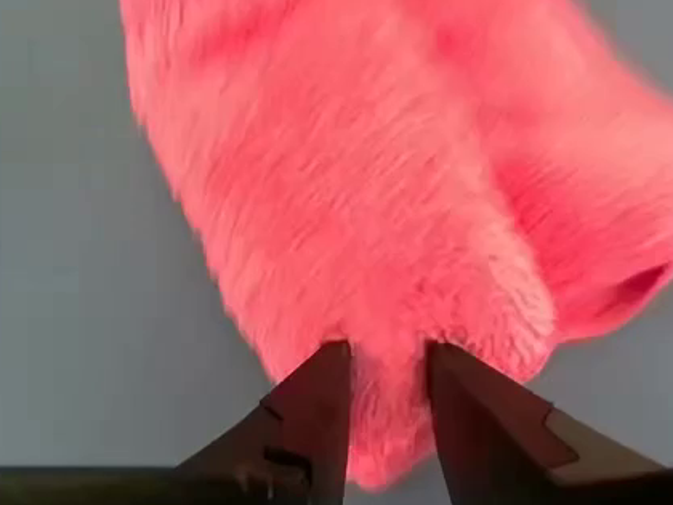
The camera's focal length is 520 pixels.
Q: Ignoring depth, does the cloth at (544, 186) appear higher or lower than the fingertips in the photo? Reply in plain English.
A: The cloth at (544, 186) is higher in the photo.
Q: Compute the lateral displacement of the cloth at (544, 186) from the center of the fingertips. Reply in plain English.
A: Seen from the wrist camera, the cloth at (544, 186) is offset from the fingertips by 38 millimetres right.
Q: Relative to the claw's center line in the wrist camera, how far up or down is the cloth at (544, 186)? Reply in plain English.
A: Relative to where the jaws point in the wrist view, the cloth at (544, 186) is 33 millimetres up.
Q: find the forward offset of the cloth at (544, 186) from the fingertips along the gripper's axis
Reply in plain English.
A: Looking down the gripper's axis, the fingertips are behind the cloth at (544, 186) by 24 millimetres.
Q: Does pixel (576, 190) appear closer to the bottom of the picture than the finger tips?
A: No.
